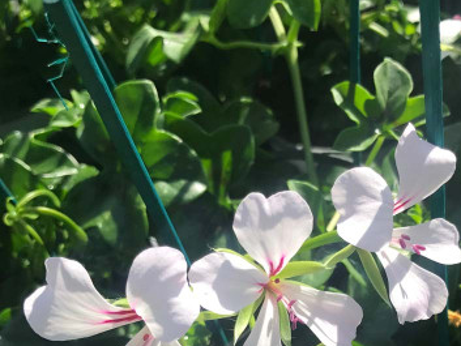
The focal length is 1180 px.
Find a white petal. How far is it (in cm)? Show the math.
Location: (71, 304)
Endpoints: (33, 293), (140, 319)
Apparent size = sqrt((140 - 33)^2 + (319 - 293)^2) = 110 px
Real size: about 2.6 cm
Distance from the camera = focal length * real size / apparent size = 1180 * 2.6 / 110 = 27.9 cm
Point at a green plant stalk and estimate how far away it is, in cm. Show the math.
Location: (295, 86)
Endpoints: (273, 7), (315, 184)
Apparent size = sqrt((315 - 273)^2 + (184 - 7)^2) = 182 px
Real size: about 6.2 cm
Distance from the camera = focal length * real size / apparent size = 1180 * 6.2 / 182 = 40.2 cm
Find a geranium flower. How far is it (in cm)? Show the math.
Location: (395, 244)
Endpoints: (402, 132), (418, 317)
Apparent size = sqrt((418 - 402)^2 + (317 - 132)^2) = 186 px
Real size: about 4.6 cm
Distance from the camera = focal length * real size / apparent size = 1180 * 4.6 / 186 = 29.2 cm
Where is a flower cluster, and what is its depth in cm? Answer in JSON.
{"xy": [259, 298], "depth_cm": 28.8}
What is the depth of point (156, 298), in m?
0.264
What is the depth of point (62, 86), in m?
0.444
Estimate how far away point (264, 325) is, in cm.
28.2
